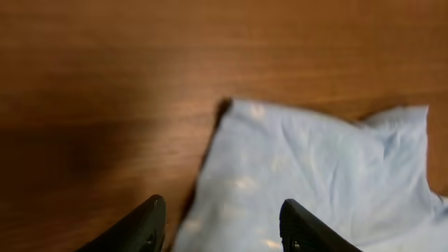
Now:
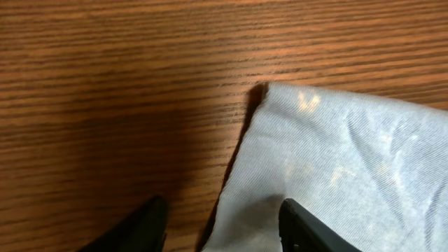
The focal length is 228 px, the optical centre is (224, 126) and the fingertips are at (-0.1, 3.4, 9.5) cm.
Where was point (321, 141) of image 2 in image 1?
[265, 137]
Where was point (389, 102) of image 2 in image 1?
[305, 112]
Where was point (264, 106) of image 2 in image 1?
[230, 113]
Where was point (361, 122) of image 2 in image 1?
[289, 125]
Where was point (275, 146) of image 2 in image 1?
[236, 141]
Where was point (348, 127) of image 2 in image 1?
[281, 128]
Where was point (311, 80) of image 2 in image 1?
[258, 95]
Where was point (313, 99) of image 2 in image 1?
[261, 110]
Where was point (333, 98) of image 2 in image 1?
[272, 109]
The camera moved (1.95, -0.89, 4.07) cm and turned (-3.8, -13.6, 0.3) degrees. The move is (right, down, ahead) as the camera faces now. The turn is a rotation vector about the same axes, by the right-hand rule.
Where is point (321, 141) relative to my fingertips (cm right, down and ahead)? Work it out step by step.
Same point in image 1: (265, 137)
Lens distortion: small
Without the rotation = (265, 137) rotated by (3.8, 13.6, -0.3) degrees = (324, 122)
Shift in y = 122 - 141 = -19 px
Pixels from centre = 122 - 126 = -4 px
Depth = (focal length · move down - pixels from centre · move ahead) / shift = (228 · (-0.89) - (-4) · 4.07) / (-19) = (-202.92 - (-16.28)) / (-19) = -186.64 / (-19) = 9.8 cm
Right of the camera = (x - centre x) · depth / focal length = (321 - 224) · 9.8 / 228 = 4.2 cm
Down from the camera = (y - centre y) · depth / focal length = (141 - 126) · 9.8 / 228 = 0.6 cm
Offset = (right, down, depth) - fingertips = (4.2, 0.6, 9.8) - (-0.1, 3.4, 9.5) = (4.3, -2.8, 0.3) cm
Between the fingers? no
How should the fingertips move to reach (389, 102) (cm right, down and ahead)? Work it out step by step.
Same point in image 1: (305, 112)
Lens distortion: small, but the parallax is too slight for a reliable depth
Estimated depth ≈ 9.5 cm
Right of the camera = (x - centre x) · depth / focal length = (389 - 224) · 9.5 / 228 = 6.9 cm
Down from the camera = (y - centre y) · depth / focal length = (102 - 126) · 9.5 / 228 = -1.0 cm
Offset = (right, down, depth) - fingertips = (6.9, -1.0, 9.5) - (-0.1, 3.4, 9.5) = (7.0, -4.4, 0.0) cm
Between the fingers? no
